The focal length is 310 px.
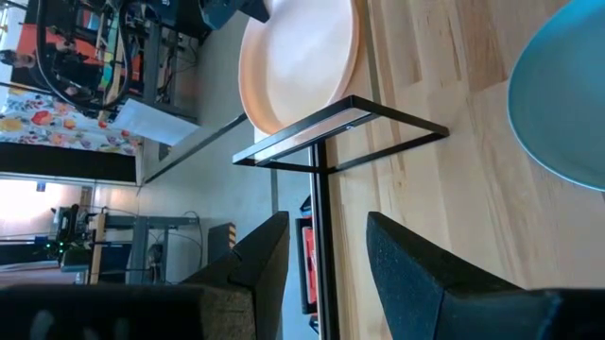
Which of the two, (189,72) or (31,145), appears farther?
(31,145)

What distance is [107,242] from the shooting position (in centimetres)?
257.9

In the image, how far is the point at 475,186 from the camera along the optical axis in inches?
13.20

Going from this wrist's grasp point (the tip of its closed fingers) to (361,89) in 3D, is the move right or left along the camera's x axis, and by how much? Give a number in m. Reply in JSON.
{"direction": "right", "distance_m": 0.042}

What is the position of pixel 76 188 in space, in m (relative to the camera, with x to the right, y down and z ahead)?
(-3.334, 0.230, 4.420)

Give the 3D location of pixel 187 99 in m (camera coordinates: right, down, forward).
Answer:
(-1.376, -0.860, 3.590)

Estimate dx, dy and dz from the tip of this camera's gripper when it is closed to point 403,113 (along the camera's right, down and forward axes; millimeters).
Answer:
(86, -77, 189)

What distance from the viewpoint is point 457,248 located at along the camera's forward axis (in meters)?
0.34

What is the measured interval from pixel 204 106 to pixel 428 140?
10.758 ft

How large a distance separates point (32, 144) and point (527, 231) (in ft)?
18.53

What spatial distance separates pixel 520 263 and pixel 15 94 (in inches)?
210.81

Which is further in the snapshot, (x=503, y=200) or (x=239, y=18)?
(x=239, y=18)

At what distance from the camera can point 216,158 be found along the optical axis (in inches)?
115.43

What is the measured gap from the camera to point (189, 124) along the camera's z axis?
340.2 centimetres

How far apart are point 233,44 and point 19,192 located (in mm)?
3583

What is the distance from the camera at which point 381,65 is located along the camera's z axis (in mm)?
455

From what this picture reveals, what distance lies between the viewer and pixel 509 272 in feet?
0.99

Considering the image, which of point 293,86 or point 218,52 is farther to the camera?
point 218,52

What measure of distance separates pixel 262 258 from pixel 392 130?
1.274 feet

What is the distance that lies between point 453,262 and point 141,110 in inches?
140.93

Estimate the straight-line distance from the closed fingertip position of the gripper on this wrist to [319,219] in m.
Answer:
0.39

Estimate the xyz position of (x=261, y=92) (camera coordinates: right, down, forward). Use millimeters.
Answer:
(-57, -106, 404)

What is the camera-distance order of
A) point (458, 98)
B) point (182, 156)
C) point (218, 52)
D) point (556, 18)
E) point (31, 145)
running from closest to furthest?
point (556, 18), point (458, 98), point (218, 52), point (182, 156), point (31, 145)

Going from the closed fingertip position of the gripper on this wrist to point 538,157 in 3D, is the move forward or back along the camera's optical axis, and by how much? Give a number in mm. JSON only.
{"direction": "forward", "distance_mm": 170}

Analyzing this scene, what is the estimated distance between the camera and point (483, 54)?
346 millimetres

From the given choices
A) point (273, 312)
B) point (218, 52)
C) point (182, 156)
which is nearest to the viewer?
point (273, 312)

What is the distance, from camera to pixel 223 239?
2616 millimetres
